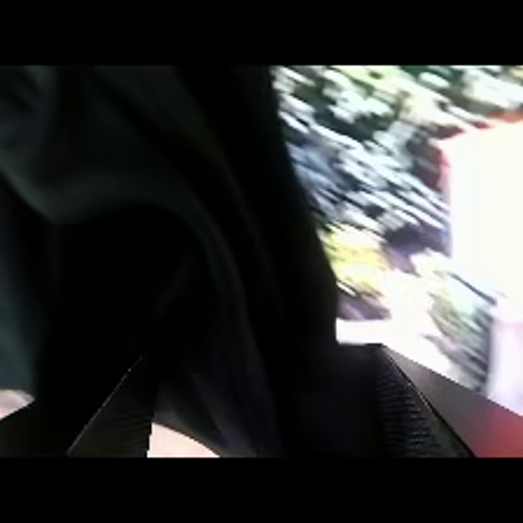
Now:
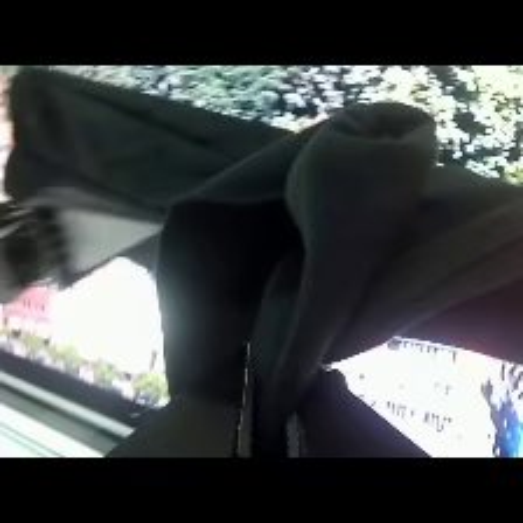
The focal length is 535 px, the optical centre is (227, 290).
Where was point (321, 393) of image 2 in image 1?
on the gripper
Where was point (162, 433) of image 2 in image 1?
on the gripper
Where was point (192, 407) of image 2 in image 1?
on the gripper
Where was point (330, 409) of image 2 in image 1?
on the gripper
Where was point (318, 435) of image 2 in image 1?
on the gripper
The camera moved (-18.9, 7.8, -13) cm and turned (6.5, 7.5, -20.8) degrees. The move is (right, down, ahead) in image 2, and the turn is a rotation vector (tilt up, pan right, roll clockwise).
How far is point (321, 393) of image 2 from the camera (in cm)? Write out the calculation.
In image 1: it moves with the camera, so can't triangulate
Depth by eye ≈ 13.4 cm
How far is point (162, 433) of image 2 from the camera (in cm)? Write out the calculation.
In image 1: it moves with the camera, so can't triangulate
Depth by eye ≈ 11.2 cm
